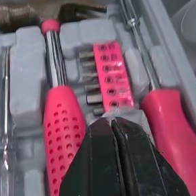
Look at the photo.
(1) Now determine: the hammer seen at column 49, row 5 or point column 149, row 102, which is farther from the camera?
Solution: the hammer seen at column 49, row 5
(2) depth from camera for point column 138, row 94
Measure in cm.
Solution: about 14.3 cm
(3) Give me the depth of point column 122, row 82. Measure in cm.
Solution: about 14.4 cm
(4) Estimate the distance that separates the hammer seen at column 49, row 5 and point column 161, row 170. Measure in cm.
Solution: about 14.0 cm
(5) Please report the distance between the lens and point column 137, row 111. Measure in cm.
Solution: about 13.4 cm
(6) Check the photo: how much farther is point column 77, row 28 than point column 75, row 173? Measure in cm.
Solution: about 9.5 cm
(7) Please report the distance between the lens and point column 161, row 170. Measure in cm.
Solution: about 6.6 cm
